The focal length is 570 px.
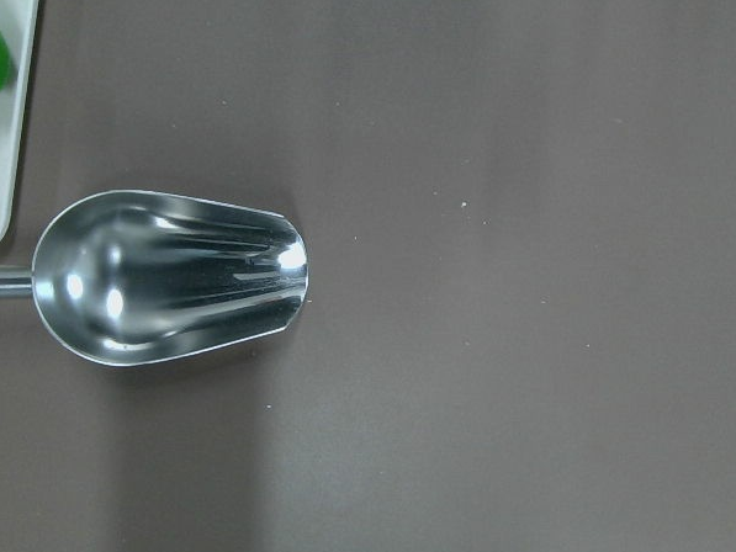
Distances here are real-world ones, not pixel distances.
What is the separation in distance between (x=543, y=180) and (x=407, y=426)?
6.98 inches

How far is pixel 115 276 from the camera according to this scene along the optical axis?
0.33 m

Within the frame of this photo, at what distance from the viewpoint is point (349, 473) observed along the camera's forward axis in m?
0.36

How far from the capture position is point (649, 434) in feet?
1.20

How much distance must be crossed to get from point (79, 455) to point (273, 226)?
189 millimetres

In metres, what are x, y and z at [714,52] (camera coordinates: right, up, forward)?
(0.216, 0.140, 0.352)

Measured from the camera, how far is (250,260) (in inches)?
13.55

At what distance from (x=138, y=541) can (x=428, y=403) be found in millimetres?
204

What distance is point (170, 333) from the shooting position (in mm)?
332

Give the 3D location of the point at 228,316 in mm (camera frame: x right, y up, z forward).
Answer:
(-83, -24, 341)

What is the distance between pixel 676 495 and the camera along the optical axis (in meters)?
0.37

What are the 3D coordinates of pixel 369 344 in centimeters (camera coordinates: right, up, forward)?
(0.1, -4.3, 35.9)

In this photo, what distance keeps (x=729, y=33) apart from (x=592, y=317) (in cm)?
19.7

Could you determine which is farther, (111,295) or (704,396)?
(704,396)

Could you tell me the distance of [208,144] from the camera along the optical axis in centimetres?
35.0

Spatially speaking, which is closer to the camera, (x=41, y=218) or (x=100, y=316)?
(x=100, y=316)

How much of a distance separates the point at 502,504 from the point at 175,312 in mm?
237

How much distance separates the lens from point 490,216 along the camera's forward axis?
0.36 metres

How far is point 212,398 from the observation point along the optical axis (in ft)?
1.18

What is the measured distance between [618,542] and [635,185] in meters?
0.23

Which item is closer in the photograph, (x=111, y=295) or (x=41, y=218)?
(x=111, y=295)
